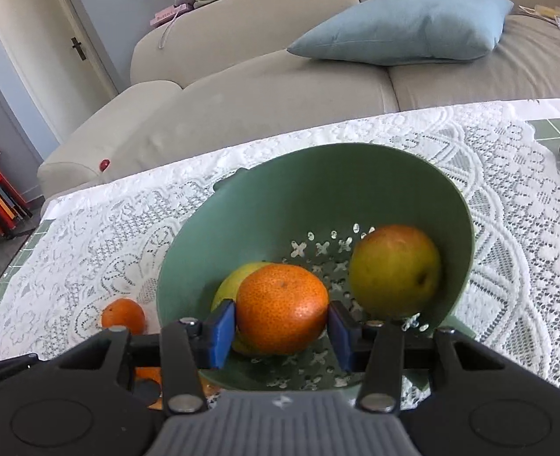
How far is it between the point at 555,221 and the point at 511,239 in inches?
2.10

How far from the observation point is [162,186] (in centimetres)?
50.8

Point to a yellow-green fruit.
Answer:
[240, 279]

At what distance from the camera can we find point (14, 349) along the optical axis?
0.341m

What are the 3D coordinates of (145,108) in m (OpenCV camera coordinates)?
(-0.458, -0.407, 1.006)

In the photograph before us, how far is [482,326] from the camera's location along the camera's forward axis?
18.4cm

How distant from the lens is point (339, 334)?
10.9 centimetres

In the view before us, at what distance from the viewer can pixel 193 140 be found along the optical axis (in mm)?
622

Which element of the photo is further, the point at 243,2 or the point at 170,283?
the point at 243,2

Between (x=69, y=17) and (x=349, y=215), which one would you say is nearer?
(x=349, y=215)

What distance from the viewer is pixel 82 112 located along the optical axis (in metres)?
2.326

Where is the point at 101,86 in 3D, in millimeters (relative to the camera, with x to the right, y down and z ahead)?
(-1667, -1317, 2530)

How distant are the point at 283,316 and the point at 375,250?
8.9 cm

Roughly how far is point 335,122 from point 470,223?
351mm

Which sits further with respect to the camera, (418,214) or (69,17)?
(69,17)

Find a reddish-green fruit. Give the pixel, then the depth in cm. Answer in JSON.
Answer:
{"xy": [395, 270], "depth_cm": 17.9}

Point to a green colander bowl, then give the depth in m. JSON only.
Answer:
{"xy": [458, 215], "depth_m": 0.167}

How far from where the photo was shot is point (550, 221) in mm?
213

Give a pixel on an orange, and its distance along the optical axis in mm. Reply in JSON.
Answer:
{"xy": [281, 314], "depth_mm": 127}

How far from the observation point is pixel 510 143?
30.1cm

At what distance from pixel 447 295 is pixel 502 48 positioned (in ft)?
1.995
